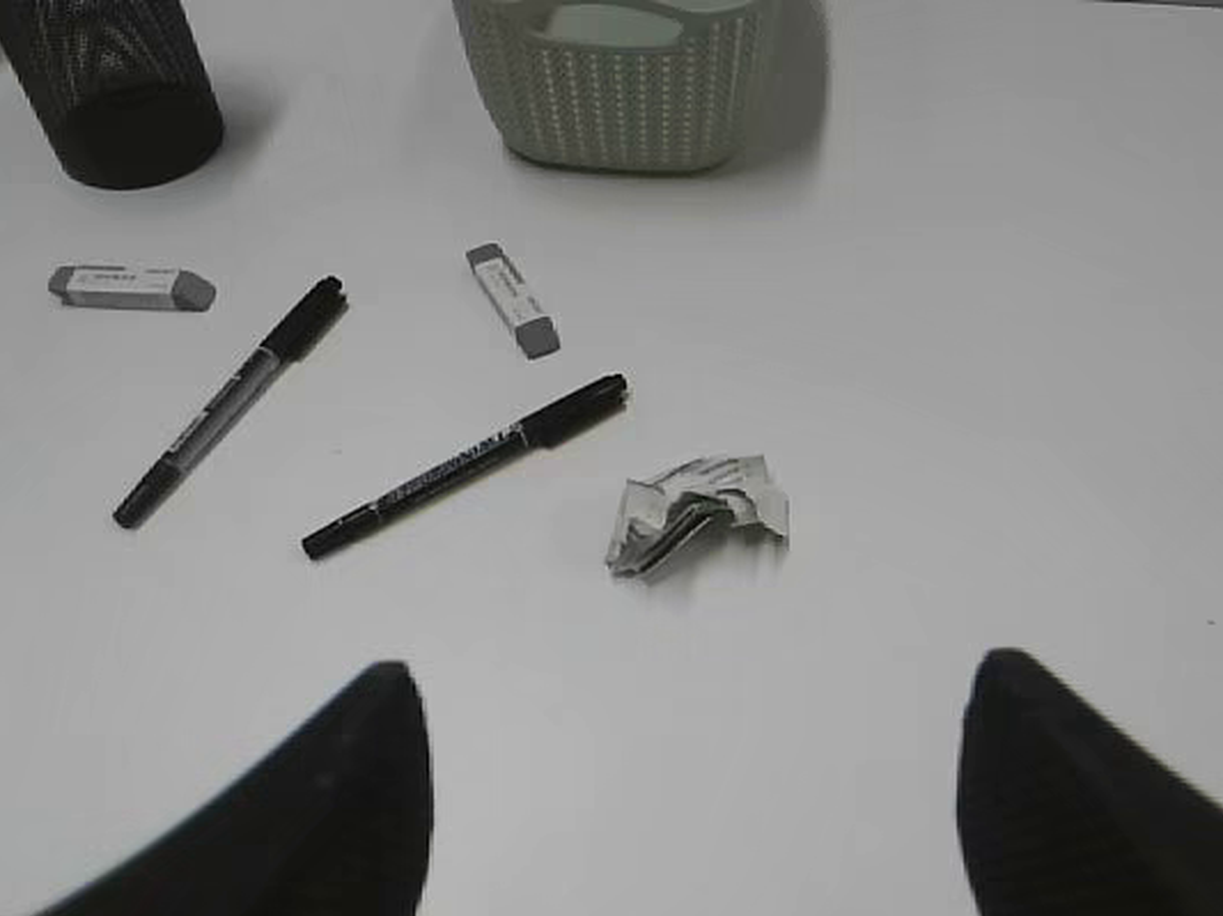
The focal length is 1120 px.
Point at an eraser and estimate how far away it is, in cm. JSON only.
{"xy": [503, 281], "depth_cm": 48.7}
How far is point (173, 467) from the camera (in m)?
0.422
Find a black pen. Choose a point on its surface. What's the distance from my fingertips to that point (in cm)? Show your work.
Where the fingertips would meet: pixel (702, 745), depth ≈ 12.1 cm
Black pen: pixel (579, 412), depth ≈ 44.4 cm
Ahead = object depth − fingertip depth = 44.4 − 12.1 = 32.3 cm
Right of the fingertips ≈ -5.2 cm
Down from the fingertips ≈ -6.4 cm
Total distance = √(ahead² + right² + down²) = √(32.3² + (-5.2)² + (-6.4)²) = 33.3 cm
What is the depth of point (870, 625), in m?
0.397
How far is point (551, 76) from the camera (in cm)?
50.0
